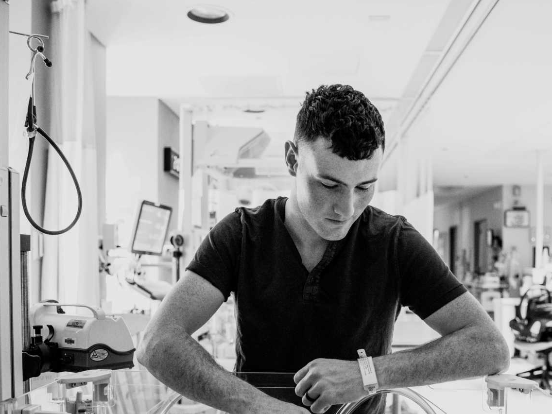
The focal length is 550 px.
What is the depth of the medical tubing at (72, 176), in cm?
142.8
